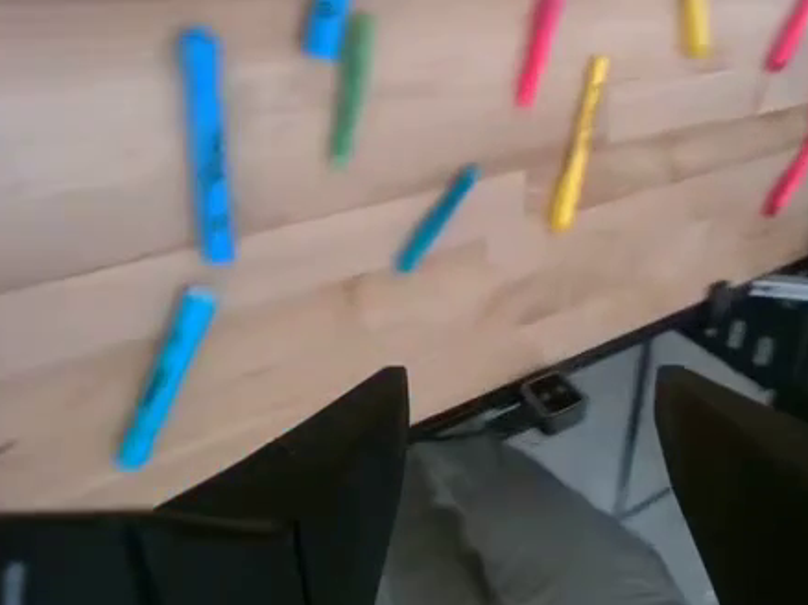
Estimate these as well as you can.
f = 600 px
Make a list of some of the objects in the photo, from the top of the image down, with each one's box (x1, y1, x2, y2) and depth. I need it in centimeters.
- green marker: [332, 13, 374, 168]; 33.9 cm
- blue marker: [177, 28, 234, 264]; 29.2 cm
- yellow marker: [552, 55, 609, 232]; 46.0 cm
- blue marker: [397, 164, 480, 273]; 41.5 cm
- blue marker: [116, 286, 218, 470]; 34.4 cm

